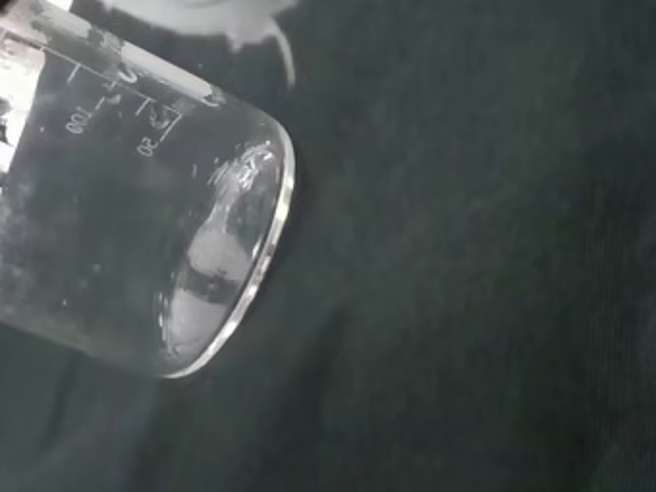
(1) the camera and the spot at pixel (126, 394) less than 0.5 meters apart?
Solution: Yes
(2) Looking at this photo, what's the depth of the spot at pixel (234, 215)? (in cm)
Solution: 24.1
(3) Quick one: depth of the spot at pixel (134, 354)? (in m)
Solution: 0.249
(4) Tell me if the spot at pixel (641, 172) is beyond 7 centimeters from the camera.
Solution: Yes
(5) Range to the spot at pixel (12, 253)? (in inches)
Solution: 9.0
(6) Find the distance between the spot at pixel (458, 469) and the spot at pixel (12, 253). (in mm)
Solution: 114
